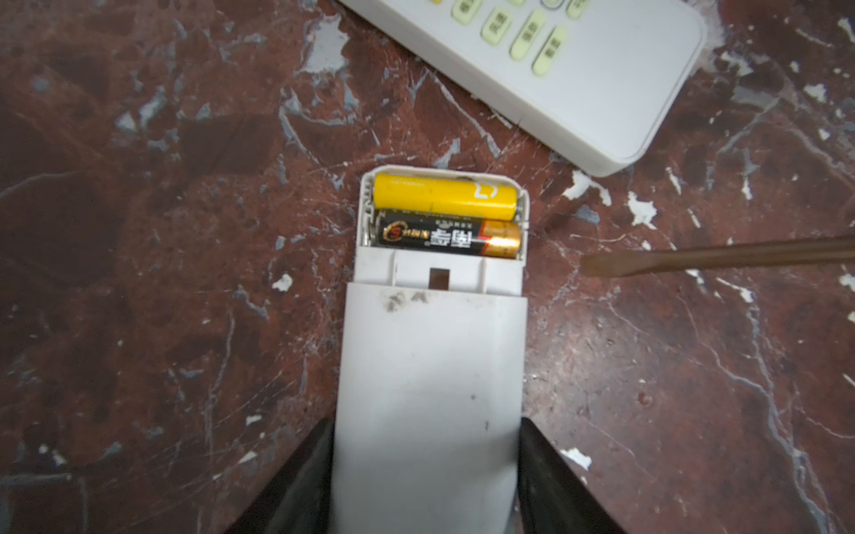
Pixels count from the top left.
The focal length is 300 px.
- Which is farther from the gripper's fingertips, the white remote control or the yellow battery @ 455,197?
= white remote control
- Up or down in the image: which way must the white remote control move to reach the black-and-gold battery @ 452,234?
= down
